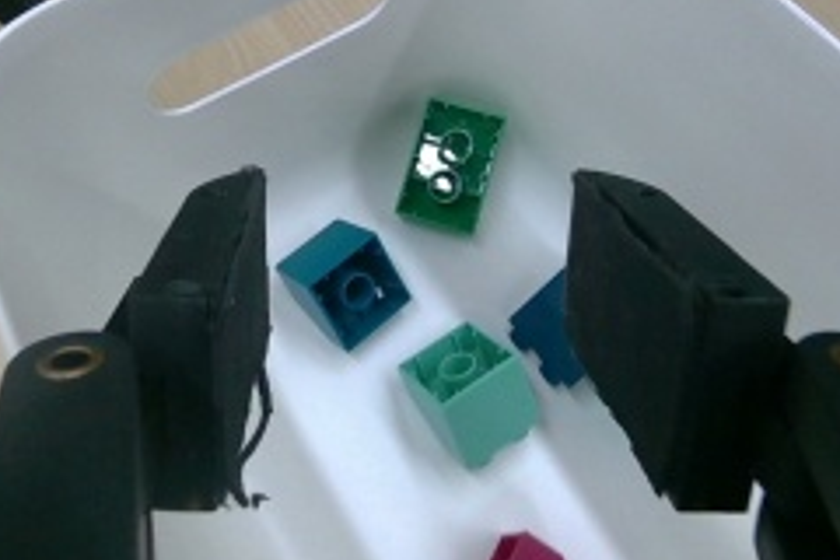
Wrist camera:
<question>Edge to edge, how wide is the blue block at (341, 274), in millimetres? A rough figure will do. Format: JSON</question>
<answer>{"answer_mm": 34}</answer>
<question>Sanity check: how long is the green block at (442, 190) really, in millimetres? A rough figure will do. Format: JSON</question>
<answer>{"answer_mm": 48}</answer>
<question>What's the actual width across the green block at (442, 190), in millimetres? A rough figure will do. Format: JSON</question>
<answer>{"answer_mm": 30}</answer>
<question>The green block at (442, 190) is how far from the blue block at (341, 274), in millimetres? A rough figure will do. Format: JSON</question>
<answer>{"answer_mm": 54}</answer>
